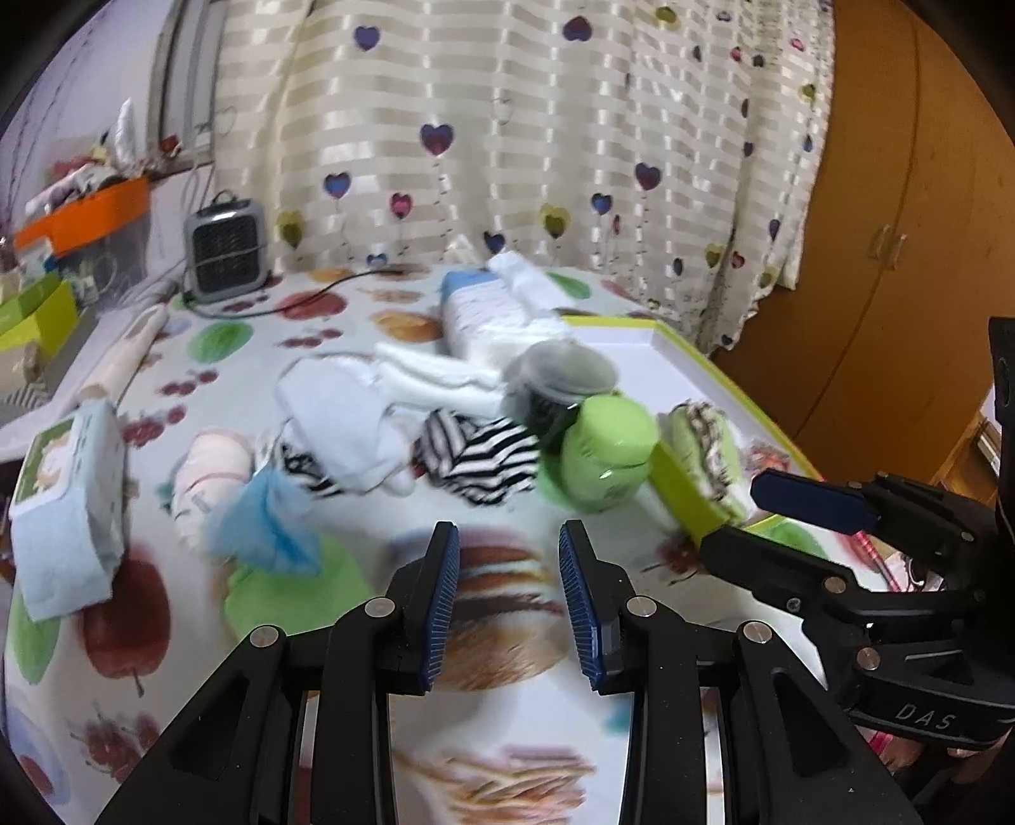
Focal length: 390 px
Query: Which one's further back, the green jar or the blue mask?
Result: green jar
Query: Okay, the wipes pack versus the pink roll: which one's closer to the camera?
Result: pink roll
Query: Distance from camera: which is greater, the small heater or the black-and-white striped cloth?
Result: small heater
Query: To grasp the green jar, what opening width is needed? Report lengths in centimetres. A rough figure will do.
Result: 6
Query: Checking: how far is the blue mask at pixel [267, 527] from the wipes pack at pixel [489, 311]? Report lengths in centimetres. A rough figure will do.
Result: 23
